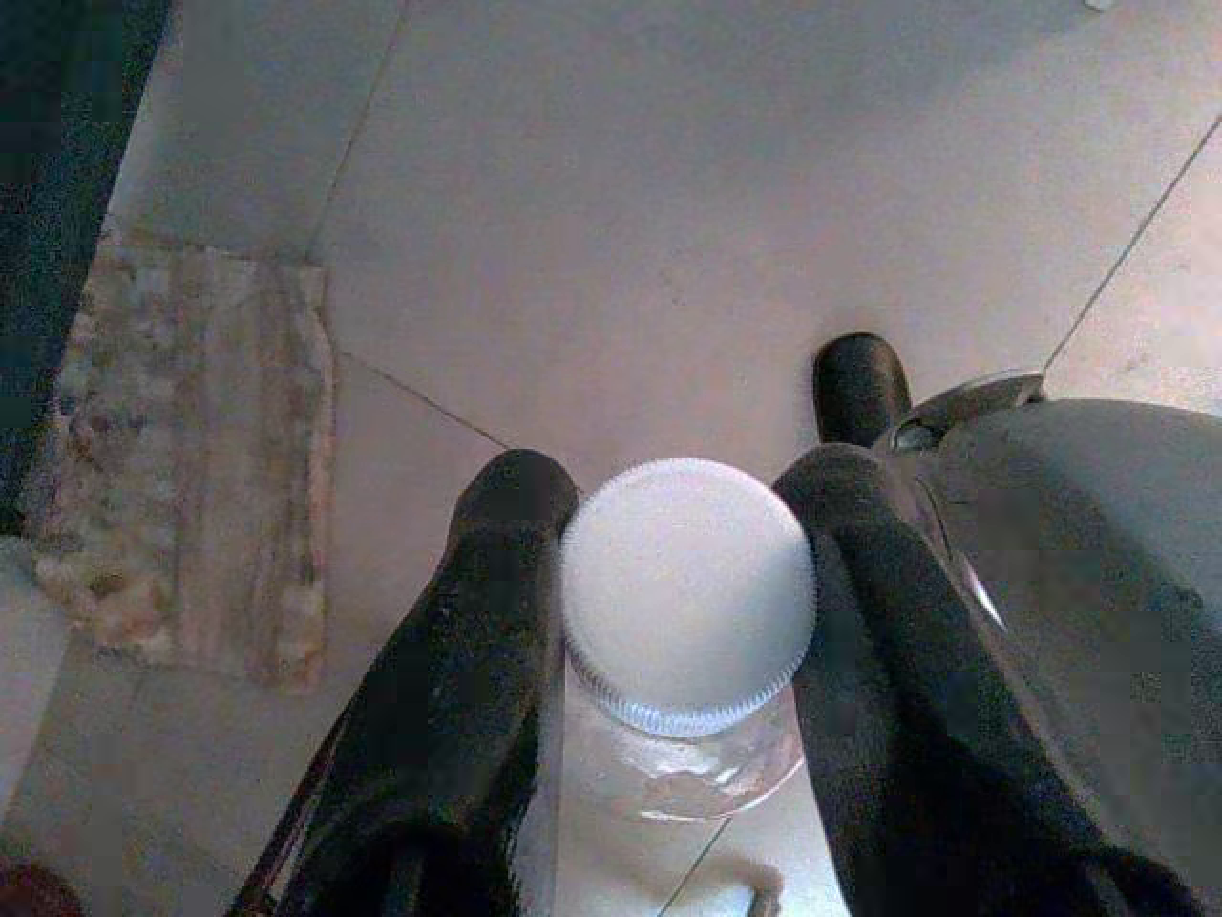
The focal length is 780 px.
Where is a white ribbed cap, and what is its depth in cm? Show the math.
Pixel: (688, 595)
Endpoints: (688, 459), (688, 736)
Span in the image = 736 - 459 = 277 px
Actual span ≈ 2.9 cm
Distance = focal length * actual span / span in the image = 780 * 2.9 / 277 = 8.2 cm
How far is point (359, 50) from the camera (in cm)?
62.6
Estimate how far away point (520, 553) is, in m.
0.08
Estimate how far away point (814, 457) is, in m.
0.10
